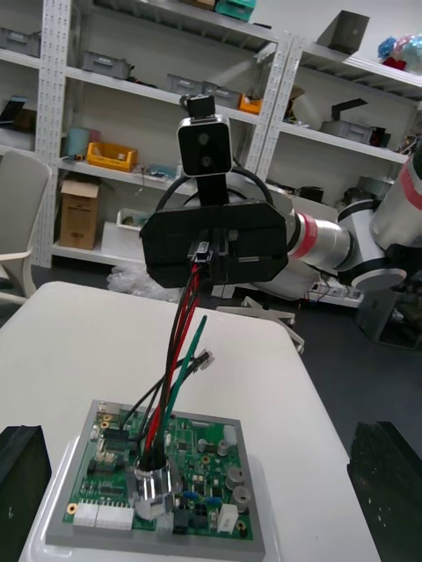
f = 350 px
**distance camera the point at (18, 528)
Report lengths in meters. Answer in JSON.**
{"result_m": 0.08}

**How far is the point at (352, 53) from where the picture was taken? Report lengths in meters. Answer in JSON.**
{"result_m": 2.31}

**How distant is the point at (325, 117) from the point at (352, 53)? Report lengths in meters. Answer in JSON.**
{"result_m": 0.56}

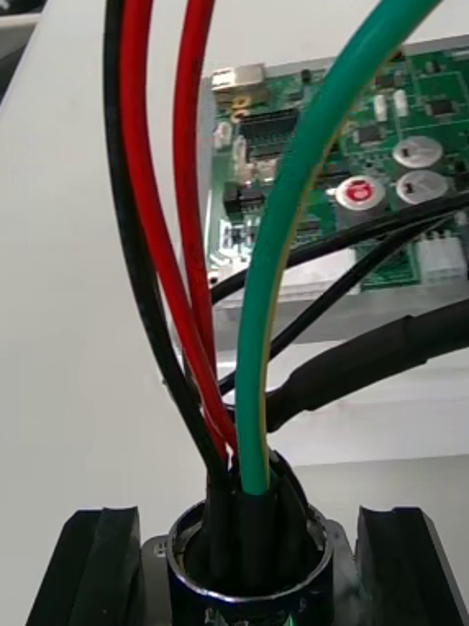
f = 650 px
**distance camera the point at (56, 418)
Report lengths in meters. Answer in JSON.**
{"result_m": 0.41}

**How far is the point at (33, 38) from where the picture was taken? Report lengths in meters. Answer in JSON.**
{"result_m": 0.70}

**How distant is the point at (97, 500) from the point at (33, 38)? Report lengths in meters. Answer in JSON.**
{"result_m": 0.55}

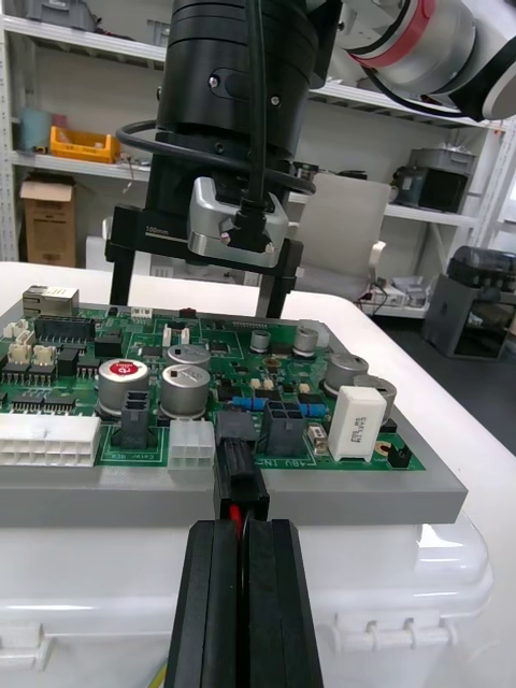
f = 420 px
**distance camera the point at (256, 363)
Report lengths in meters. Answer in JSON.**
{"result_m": 0.21}

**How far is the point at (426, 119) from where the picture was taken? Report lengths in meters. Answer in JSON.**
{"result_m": 2.81}

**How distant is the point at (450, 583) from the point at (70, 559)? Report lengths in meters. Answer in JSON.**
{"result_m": 0.14}

